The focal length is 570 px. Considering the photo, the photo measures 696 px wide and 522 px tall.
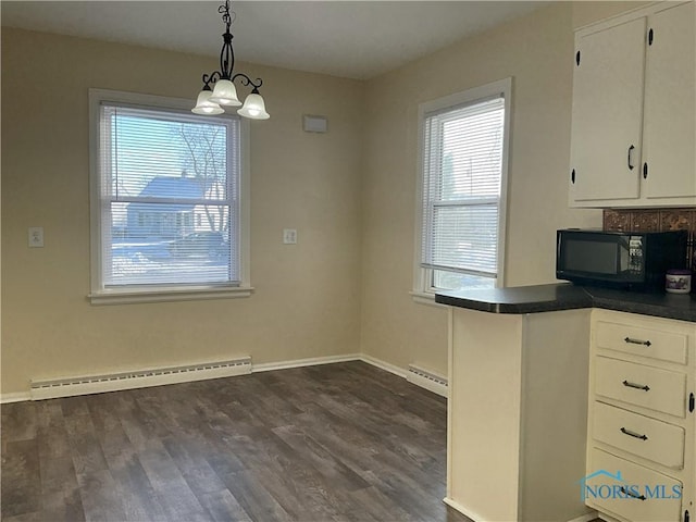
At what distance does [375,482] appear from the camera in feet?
8.79

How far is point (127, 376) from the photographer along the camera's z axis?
413 cm

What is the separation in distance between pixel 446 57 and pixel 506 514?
9.93 feet

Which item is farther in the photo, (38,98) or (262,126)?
(262,126)

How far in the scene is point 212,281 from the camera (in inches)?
176

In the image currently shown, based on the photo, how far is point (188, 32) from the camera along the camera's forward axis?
3758 millimetres

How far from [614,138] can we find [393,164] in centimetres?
221

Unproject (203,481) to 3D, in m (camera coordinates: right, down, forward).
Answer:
(-0.68, 1.03, 2.68)

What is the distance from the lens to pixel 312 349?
4.92 metres

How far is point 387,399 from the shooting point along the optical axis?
155 inches

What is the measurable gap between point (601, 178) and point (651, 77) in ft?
1.58

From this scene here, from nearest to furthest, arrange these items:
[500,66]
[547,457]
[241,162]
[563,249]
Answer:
[547,457], [563,249], [500,66], [241,162]

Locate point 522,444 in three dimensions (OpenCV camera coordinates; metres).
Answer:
(0.67, 0.70, 2.18)

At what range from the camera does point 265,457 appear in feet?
9.69

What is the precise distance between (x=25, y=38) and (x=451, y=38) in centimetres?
281

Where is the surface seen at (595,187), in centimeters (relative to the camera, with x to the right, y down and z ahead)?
(119, -35, 273)

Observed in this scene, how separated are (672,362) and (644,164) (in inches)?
36.2

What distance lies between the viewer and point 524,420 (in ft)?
7.14

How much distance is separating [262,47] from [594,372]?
10.1 ft

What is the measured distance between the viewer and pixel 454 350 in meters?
2.44

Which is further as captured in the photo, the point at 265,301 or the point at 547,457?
the point at 265,301

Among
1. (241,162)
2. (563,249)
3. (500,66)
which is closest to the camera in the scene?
(563,249)

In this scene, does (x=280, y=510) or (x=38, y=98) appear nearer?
(x=280, y=510)
